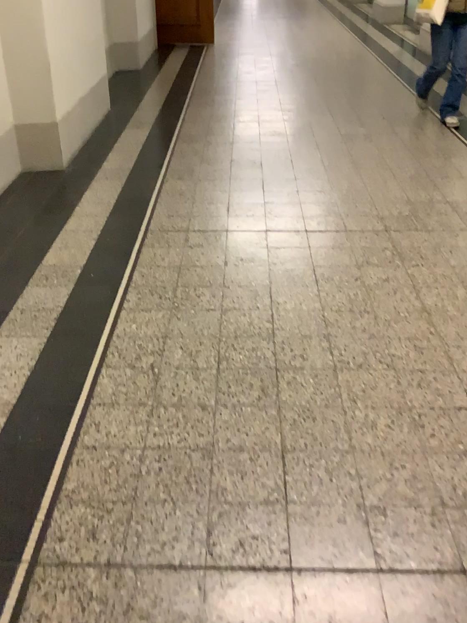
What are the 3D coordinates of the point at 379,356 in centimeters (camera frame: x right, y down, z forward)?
(52, 16, 237)

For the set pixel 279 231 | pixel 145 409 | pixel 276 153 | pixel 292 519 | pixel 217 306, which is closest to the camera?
pixel 292 519

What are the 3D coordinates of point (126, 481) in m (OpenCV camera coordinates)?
(-0.29, 0.46, 1.83)

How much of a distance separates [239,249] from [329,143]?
1854mm

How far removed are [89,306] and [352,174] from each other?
2100mm

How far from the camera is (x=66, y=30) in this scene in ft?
14.6

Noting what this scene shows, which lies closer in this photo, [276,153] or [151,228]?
[151,228]

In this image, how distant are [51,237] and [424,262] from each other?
5.83ft

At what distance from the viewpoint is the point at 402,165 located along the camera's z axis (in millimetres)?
4245

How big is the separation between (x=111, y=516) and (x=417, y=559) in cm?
76

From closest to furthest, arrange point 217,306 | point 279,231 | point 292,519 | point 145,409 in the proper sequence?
1. point 292,519
2. point 145,409
3. point 217,306
4. point 279,231

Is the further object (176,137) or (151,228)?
(176,137)

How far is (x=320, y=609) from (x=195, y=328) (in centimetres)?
122

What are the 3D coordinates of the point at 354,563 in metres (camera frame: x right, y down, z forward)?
(0.29, 0.59, 1.61)

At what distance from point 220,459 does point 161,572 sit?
398mm

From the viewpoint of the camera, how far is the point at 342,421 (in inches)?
80.8

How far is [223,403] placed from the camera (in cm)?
212

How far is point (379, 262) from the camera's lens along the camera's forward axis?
302 centimetres

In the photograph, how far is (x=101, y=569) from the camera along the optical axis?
1.59 meters

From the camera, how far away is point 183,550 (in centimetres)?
163

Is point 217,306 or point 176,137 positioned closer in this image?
point 217,306

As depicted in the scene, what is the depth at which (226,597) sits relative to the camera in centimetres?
153

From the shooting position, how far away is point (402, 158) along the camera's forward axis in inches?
171
